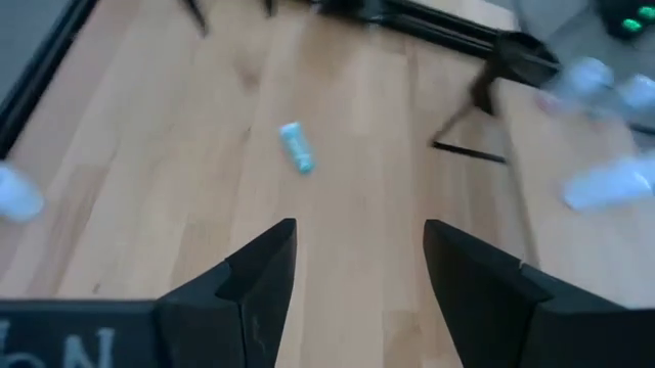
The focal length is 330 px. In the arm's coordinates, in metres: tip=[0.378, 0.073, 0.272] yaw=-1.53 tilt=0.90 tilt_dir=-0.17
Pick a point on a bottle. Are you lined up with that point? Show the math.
Bottle: at (297, 146)
Going straight down, the gripper lands at: (268, 326)
Gap right in the picture ≈ 0.016 m
Gap up in the picture ≈ 0.218 m
Picture right, in the arm's axes = (cos(yaw), sin(yaw)) = (cos(-1.53), sin(-1.53)) = (0.041, -0.999)
Picture up, in the arm's axes = (-sin(yaw), cos(yaw)) = (0.999, 0.041)
Move = gap right × picture right + gap up × picture up = 0.016 × (0.041, -0.999) + 0.218 × (0.999, 0.041) = (0.218, -0.007) m
Target = tip + move = (0.378, 0.073) + (0.218, -0.007) = (0.596, 0.066) m
Distance to move = √(0.218² + (-0.007)²) = 0.218 m
Lined up (within 0.02 m)? 0.218 ≥ 0.02, so no
